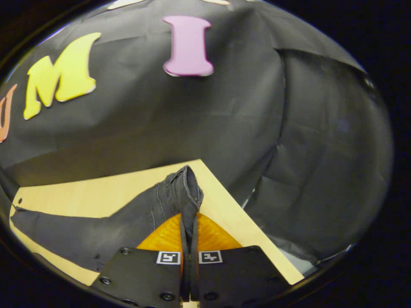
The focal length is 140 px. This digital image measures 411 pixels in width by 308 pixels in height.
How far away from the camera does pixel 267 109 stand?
539 mm

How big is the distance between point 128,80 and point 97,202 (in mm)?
443

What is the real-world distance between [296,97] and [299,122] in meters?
0.120

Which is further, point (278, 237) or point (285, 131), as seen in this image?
point (278, 237)

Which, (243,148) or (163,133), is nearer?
(163,133)

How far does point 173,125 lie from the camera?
0.454 meters

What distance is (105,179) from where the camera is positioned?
0.412 metres

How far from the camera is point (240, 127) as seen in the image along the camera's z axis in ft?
1.803

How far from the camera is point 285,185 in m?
0.633

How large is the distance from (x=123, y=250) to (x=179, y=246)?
0.039 m

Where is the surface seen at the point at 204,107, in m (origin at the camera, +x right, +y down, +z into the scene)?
(0.000, -0.189, 0.464)

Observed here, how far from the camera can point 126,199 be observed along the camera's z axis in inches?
13.09

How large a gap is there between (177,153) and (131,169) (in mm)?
194

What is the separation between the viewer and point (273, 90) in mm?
497

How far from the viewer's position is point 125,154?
16.91 inches

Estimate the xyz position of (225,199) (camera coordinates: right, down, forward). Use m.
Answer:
(0.057, 0.142, 0.363)
